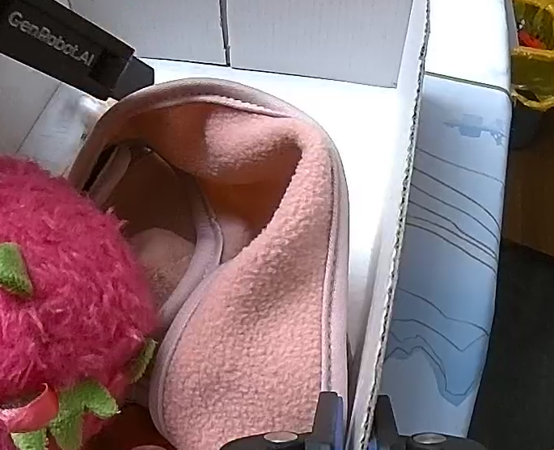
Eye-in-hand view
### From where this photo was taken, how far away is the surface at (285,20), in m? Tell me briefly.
Roughly 0.293 m.

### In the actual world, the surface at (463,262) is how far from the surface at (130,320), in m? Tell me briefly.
0.160 m

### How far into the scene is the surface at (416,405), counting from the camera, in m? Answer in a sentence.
The surface at (416,405) sits about 0.227 m away.

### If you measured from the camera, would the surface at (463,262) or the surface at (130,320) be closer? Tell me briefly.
The surface at (130,320), I think.

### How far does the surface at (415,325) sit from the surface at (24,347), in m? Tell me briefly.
Somewhere around 0.164 m.

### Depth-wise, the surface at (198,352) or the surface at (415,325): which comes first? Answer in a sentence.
The surface at (198,352) sits closer.

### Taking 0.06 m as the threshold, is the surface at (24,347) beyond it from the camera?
yep

